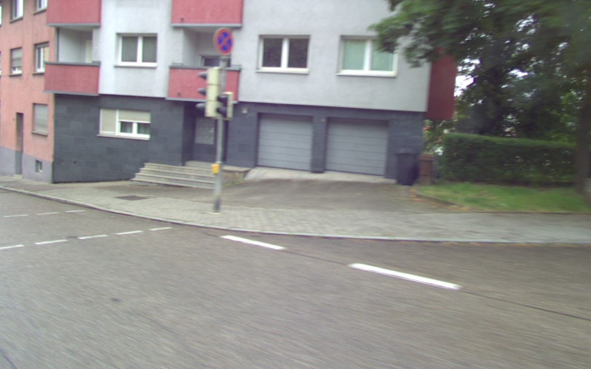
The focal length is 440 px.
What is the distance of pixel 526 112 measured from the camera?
20119 millimetres

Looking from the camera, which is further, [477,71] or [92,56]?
[477,71]

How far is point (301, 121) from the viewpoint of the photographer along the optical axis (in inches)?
630

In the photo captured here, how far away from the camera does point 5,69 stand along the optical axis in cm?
2336

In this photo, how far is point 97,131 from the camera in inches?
700

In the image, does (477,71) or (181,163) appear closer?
(181,163)

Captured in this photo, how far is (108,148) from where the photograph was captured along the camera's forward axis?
58.3 feet

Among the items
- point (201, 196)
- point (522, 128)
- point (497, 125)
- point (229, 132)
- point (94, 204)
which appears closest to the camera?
point (94, 204)

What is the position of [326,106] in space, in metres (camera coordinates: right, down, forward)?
(1.07, -2.62, 15.30)

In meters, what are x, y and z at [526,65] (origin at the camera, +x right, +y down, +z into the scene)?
(11.18, -5.64, 21.72)

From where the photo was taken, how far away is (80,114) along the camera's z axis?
58.8 feet

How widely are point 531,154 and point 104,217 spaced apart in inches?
483

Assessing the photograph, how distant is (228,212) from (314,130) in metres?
6.19

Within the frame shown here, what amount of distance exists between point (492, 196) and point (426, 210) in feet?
8.51

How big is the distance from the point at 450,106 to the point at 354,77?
3.67m

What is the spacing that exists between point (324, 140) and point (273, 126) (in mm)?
2090

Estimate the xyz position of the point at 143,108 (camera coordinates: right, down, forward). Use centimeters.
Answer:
(-603, -293, 1711)

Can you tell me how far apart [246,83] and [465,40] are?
346 inches

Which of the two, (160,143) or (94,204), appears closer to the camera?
(94,204)

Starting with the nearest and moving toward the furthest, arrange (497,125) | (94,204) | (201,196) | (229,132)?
(94,204) → (201,196) → (229,132) → (497,125)

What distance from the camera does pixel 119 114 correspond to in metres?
17.6

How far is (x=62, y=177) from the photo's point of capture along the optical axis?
18.5m

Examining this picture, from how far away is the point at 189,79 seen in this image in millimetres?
16060
